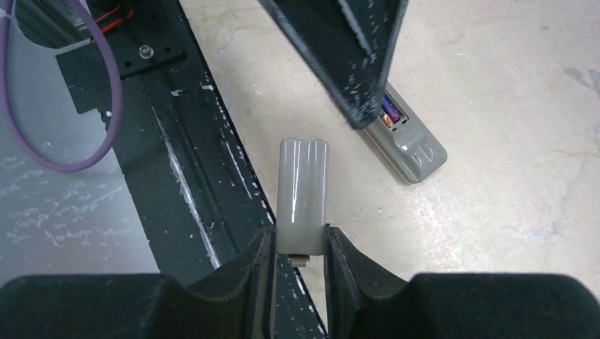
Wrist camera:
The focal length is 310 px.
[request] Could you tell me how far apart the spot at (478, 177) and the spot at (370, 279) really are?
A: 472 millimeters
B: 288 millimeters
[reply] B
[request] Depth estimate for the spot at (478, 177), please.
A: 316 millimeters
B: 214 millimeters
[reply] A
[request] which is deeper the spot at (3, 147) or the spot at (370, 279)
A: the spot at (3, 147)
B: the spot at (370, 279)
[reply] A
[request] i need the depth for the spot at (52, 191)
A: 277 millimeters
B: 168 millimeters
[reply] A
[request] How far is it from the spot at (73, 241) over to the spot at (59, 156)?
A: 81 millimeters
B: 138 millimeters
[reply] A
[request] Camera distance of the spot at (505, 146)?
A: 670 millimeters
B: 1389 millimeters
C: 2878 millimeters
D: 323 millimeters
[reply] D
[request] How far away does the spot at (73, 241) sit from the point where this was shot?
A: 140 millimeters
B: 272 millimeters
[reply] B
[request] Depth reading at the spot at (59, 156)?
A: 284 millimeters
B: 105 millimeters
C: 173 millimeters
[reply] A
